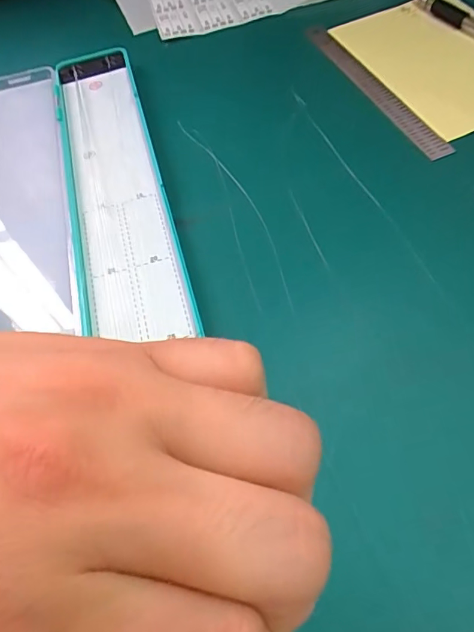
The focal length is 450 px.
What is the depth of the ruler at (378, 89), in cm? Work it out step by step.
Endpoints: (308, 31), (446, 157)
Real size ≈ 12.9 cm
Size in pixels = √((446 − 308)² + (157 − 31)²) = 187 px
Distance = focal length × real size ÷ size in pixels = 450 × 12.9 ÷ 187 = 31.0 cm
